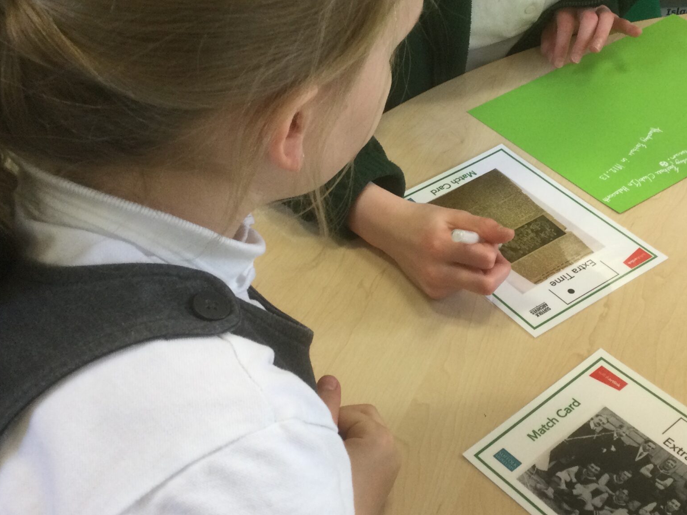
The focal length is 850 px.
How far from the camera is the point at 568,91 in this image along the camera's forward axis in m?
1.01

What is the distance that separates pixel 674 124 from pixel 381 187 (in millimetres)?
353

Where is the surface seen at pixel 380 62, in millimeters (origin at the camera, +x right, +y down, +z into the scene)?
(24, -124, 544)

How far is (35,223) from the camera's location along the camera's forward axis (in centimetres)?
50

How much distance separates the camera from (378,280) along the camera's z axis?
31.8 inches

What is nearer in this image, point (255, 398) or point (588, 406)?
point (255, 398)

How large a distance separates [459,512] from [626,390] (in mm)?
180

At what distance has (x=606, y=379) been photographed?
70cm

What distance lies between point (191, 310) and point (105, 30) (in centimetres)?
15

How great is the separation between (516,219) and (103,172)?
477mm

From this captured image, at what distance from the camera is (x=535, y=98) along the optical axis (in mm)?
1005

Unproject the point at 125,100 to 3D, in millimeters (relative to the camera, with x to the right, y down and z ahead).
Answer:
(-114, -82, 452)

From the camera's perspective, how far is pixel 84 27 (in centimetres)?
42

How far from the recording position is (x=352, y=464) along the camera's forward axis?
1.96 ft

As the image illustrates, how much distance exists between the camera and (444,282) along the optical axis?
0.76 metres

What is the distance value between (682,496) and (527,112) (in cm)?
50

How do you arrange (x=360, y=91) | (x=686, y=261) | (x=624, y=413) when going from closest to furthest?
(x=360, y=91) → (x=624, y=413) → (x=686, y=261)

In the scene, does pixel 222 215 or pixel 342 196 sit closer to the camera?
pixel 222 215

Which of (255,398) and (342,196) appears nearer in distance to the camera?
(255,398)

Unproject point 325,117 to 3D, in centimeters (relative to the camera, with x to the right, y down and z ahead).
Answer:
(-1, -9, 54)

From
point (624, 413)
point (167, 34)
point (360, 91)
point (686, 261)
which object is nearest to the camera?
point (167, 34)

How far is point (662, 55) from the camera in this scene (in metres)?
1.05

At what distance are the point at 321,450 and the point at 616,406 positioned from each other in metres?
0.32
